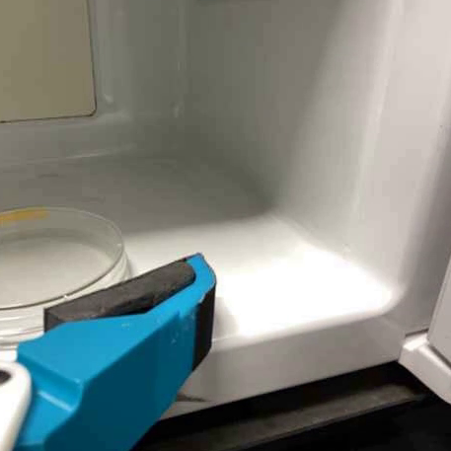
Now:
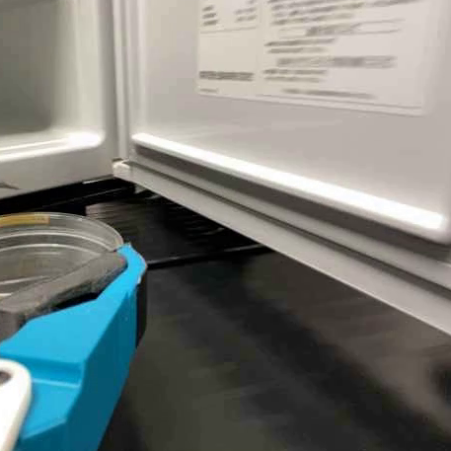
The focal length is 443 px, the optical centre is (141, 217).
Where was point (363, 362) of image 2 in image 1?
out of view
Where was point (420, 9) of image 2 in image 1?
out of view
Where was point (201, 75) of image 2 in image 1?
out of view
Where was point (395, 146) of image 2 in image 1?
out of view
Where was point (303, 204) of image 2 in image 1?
out of view
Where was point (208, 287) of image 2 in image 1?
out of view
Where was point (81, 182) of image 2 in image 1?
[332, 374]
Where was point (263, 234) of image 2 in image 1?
out of view
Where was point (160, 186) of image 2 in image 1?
out of view
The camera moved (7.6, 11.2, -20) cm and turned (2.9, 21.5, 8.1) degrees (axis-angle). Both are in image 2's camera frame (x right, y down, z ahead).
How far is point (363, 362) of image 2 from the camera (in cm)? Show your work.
Match in image 1: out of view, so can't triangulate
Estimated depth ≈ 22.8 cm
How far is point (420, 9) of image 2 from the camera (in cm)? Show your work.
Match in image 1: out of view, so can't triangulate
Estimated depth ≈ 16.5 cm
